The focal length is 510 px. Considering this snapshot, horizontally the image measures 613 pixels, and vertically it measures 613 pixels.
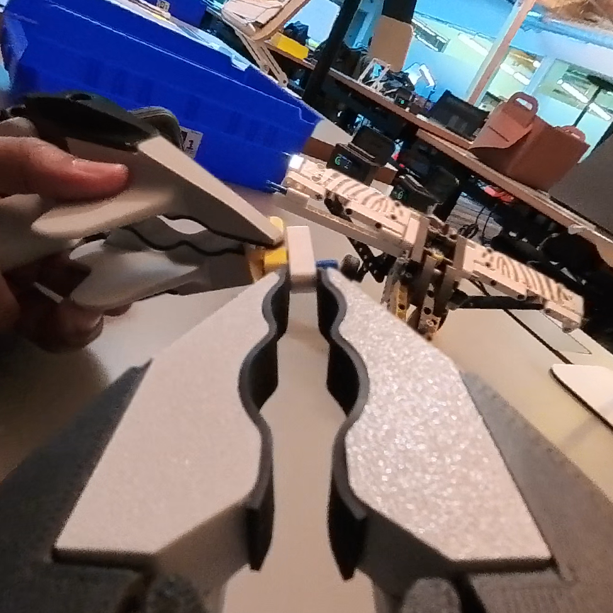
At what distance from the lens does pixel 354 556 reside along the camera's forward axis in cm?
7.4

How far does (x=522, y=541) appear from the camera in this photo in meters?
0.07

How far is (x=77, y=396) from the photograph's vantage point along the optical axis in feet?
0.73

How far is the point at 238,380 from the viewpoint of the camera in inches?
3.61

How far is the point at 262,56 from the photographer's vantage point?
1.39 m

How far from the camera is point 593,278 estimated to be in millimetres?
2021
